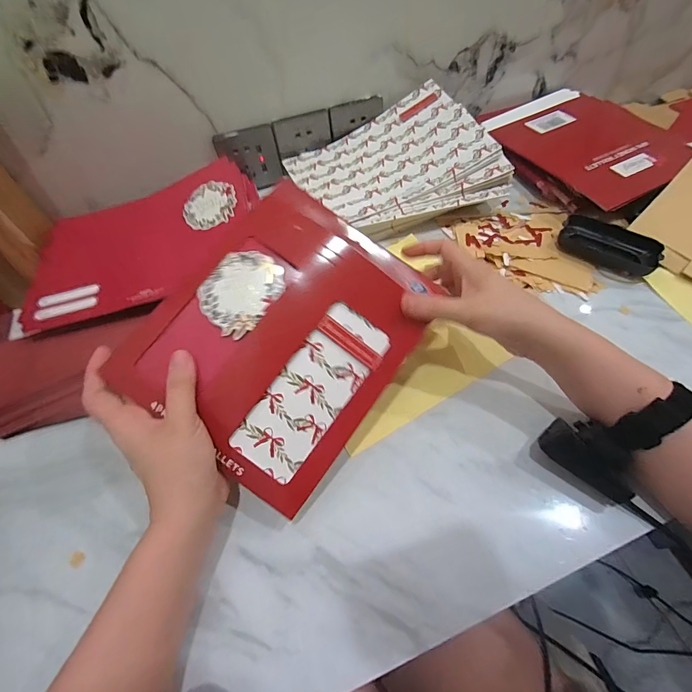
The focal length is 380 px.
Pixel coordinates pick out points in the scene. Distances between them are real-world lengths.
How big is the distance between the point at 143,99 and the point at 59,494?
45.0 centimetres

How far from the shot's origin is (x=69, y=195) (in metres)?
0.513

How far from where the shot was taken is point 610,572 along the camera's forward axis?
30.88 inches

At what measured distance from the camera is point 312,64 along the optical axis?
1.602ft

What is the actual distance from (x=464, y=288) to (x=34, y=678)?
0.436 metres

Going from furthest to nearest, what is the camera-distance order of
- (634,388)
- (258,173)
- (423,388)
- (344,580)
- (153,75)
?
1. (258,173)
2. (153,75)
3. (423,388)
4. (344,580)
5. (634,388)

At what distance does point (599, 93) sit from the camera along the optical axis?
0.668 metres

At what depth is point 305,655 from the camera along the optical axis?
0.947 ft

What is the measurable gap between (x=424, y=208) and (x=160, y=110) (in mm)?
360

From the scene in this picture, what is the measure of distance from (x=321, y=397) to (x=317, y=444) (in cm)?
3.7

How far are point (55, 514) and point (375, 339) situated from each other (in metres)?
0.318

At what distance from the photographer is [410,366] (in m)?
0.397

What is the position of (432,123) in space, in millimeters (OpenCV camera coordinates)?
(126, -320, 516)

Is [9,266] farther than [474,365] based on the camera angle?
Yes

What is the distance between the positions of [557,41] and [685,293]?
459mm

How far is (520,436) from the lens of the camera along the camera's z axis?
1.142 feet

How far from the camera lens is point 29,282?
0.466 m

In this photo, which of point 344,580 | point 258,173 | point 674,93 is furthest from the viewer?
point 674,93

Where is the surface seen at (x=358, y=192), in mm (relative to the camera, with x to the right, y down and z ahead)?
(19, -209, 497)

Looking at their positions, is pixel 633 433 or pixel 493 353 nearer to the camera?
pixel 633 433

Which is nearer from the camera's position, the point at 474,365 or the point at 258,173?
the point at 474,365

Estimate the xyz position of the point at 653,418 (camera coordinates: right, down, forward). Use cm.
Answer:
(22.8, 5.3, 27.3)

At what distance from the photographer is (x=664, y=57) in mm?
662
